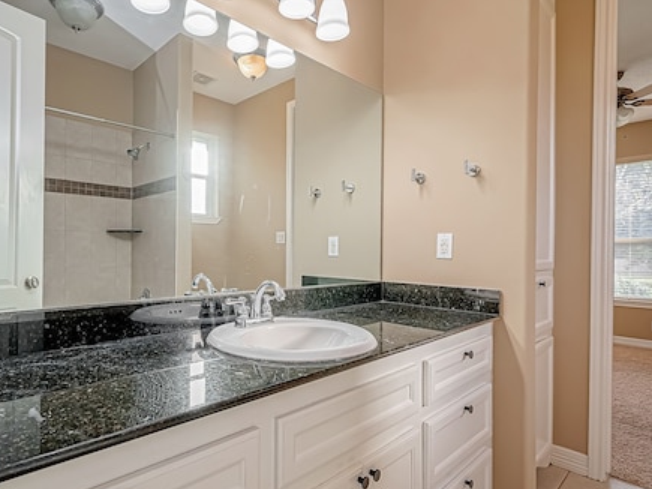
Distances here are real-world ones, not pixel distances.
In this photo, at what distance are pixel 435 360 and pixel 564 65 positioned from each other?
189 cm

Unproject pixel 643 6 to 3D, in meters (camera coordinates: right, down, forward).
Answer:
(1.96, -1.49, 2.96)

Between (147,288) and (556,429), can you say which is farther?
(556,429)

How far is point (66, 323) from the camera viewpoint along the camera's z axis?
1056mm

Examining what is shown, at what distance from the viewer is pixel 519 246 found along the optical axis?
1.80m

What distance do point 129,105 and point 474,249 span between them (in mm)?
1474

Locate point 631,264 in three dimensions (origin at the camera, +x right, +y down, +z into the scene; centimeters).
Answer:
(346, 23, 539)

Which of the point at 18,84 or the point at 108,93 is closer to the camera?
the point at 18,84

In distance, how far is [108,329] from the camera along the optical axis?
45.4 inches

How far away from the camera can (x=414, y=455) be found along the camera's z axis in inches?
52.2

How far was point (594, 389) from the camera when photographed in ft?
7.58

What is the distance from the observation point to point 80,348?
41.6 inches

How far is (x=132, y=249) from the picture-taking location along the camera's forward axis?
48.6 inches

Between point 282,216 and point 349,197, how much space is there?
17.7 inches

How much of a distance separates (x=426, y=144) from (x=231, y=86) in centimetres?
95

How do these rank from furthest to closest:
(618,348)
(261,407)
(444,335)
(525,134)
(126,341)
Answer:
(618,348) → (525,134) → (444,335) → (126,341) → (261,407)

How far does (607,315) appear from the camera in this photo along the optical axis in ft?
7.57

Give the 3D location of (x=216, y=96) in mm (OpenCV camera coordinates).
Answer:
(-418, -555, 1538)

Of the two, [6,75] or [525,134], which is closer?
[6,75]

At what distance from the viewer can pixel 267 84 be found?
5.73 ft

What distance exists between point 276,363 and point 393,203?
4.31ft

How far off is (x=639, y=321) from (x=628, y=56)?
10.0ft

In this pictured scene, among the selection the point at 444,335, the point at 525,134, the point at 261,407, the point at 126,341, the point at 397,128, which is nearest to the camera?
the point at 261,407
